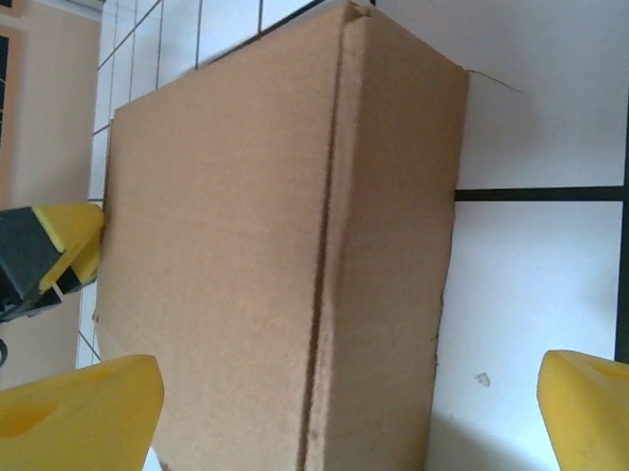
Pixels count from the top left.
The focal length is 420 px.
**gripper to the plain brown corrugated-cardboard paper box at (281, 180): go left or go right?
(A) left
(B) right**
(A) left

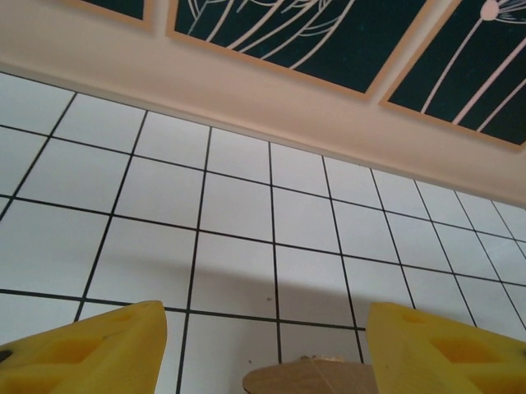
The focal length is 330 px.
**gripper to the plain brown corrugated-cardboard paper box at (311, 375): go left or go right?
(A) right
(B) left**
(A) right

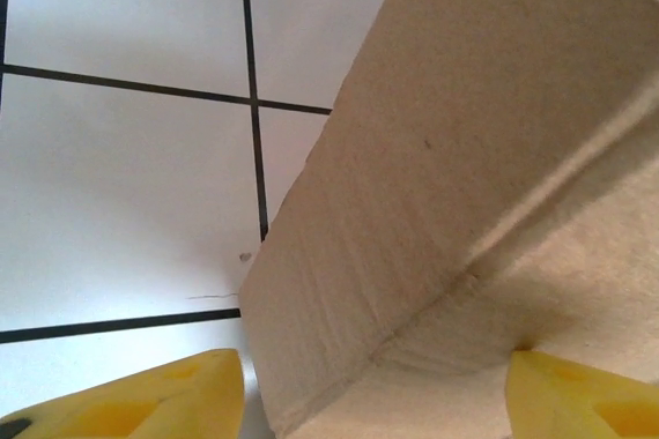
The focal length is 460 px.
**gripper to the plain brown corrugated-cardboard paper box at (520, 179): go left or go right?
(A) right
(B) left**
(A) right

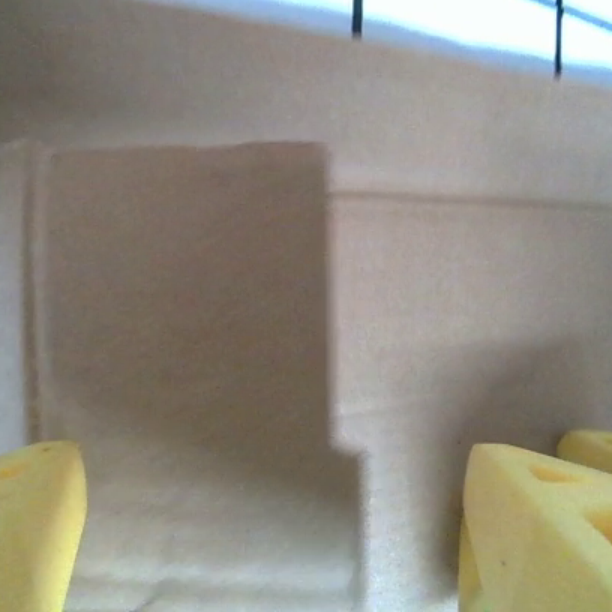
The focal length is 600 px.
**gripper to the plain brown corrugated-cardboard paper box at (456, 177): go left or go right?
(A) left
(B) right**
(B) right

